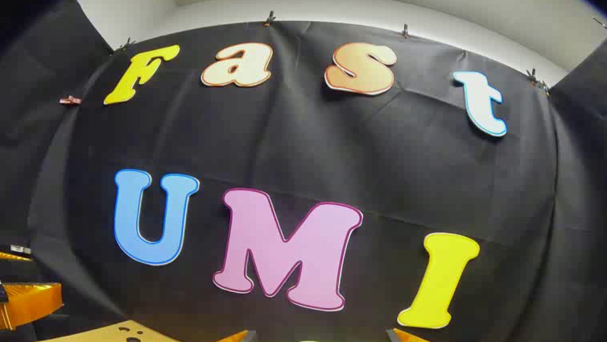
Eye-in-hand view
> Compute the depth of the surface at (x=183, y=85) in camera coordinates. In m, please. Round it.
0.72 m
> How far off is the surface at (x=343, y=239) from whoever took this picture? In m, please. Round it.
0.58 m
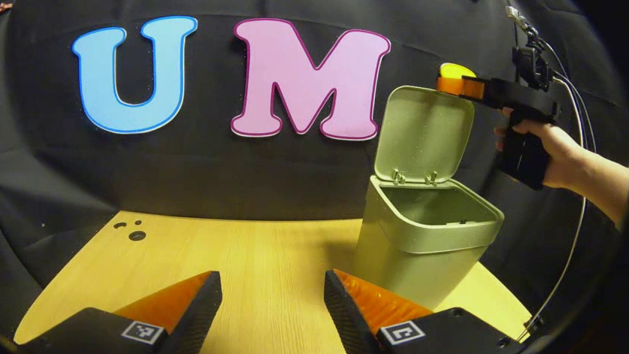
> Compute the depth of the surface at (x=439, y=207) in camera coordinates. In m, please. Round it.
0.48 m
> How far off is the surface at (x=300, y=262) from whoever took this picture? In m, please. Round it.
0.56 m
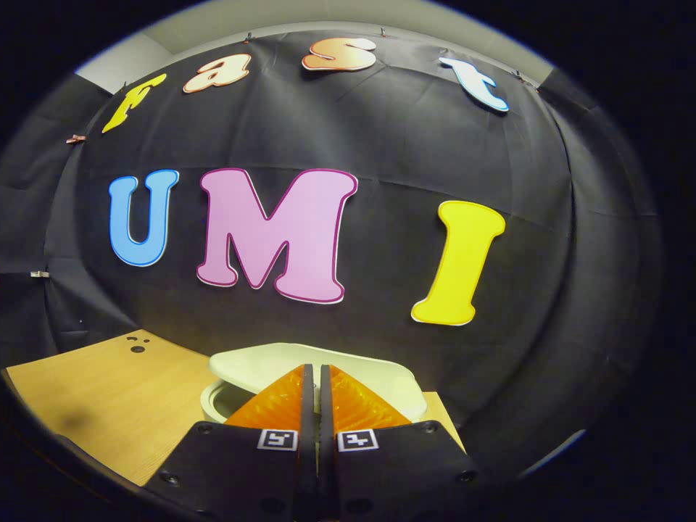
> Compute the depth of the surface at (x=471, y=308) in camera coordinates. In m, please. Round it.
0.46 m
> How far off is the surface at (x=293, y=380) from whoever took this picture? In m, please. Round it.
0.12 m
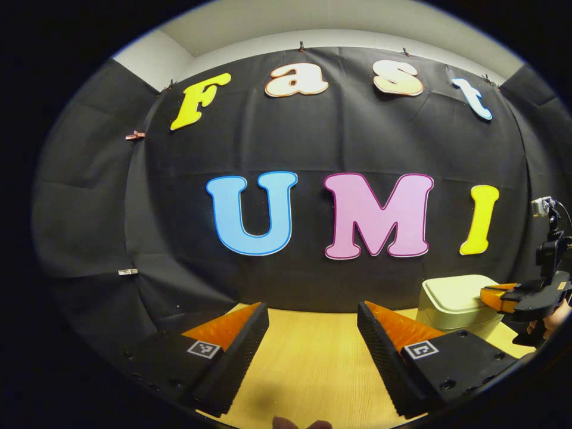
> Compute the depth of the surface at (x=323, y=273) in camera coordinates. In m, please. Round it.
0.62 m
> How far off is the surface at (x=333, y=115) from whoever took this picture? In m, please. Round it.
0.55 m
